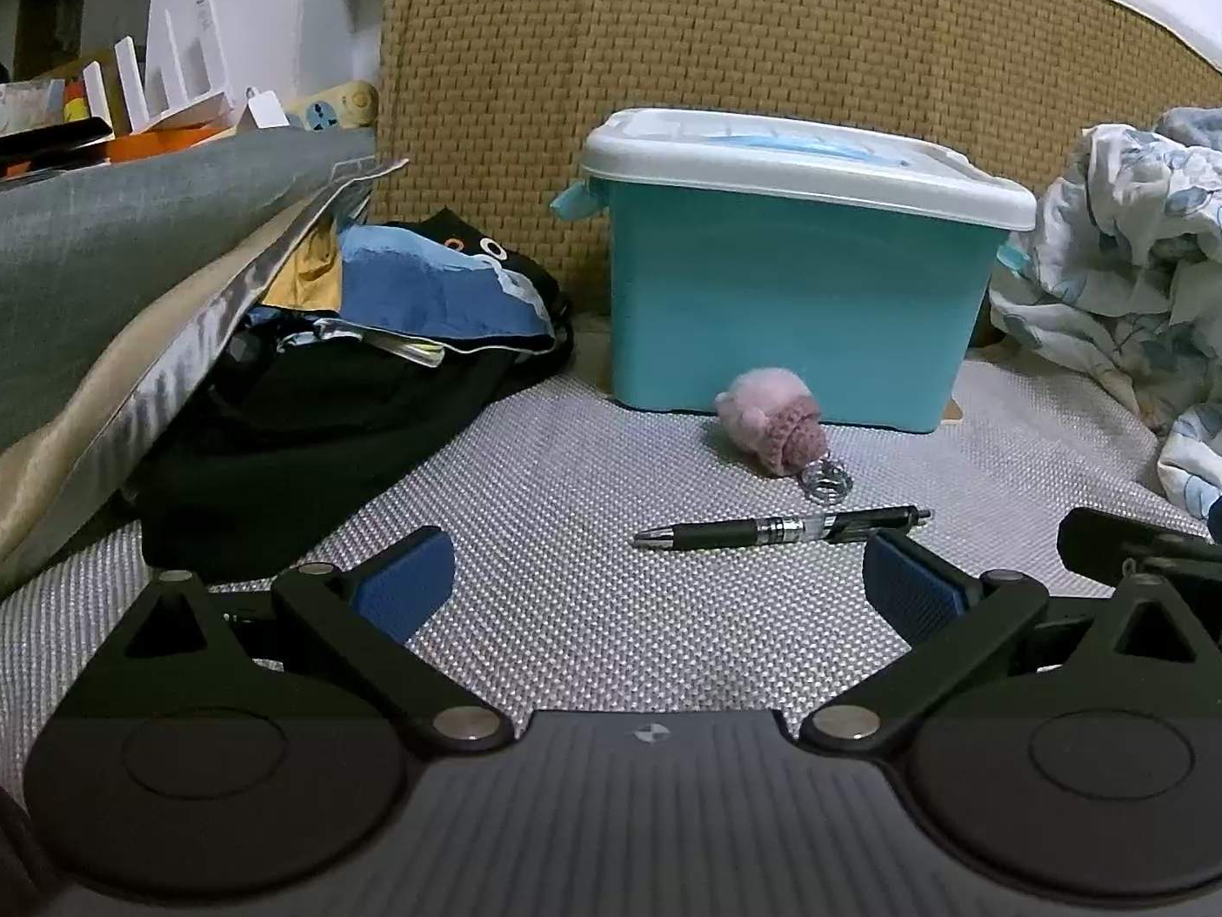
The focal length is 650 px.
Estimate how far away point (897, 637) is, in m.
0.227
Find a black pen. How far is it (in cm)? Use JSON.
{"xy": [784, 532], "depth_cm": 27.8}
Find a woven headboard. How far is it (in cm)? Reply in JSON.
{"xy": [797, 27], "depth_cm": 52.8}
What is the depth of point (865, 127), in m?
0.553
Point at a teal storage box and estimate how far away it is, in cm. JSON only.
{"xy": [788, 307], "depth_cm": 36.0}
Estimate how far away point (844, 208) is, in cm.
32.7
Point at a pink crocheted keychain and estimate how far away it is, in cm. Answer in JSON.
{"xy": [771, 425], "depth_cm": 32.5}
